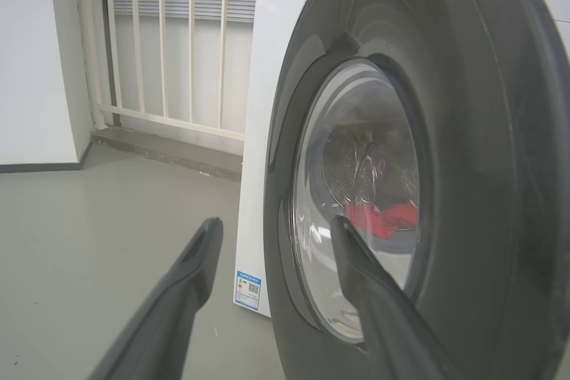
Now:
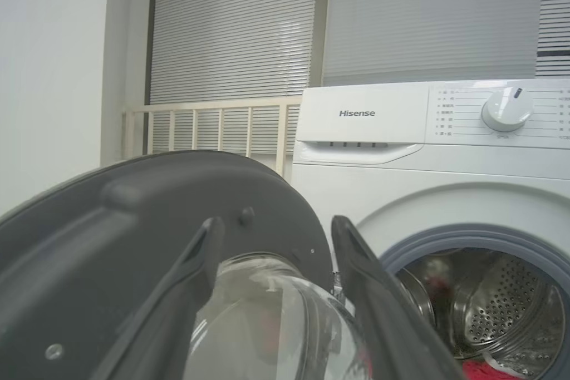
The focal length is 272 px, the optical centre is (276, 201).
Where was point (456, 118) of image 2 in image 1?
out of view
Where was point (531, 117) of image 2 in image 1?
out of view
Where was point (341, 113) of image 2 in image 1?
out of view
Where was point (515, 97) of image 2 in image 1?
out of view
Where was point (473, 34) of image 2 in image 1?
out of view
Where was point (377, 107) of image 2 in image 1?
out of view
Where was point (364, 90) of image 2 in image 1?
out of view
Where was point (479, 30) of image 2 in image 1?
out of view
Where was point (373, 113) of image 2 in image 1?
out of view
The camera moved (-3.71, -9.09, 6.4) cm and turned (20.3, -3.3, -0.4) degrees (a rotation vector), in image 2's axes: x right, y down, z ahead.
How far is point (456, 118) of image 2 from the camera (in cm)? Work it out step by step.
Same point in image 1: out of view, so can't triangulate
Estimated depth ≈ 37.9 cm
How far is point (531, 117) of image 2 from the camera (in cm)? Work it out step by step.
Same point in image 1: out of view, so can't triangulate
Estimated depth ≈ 34.2 cm
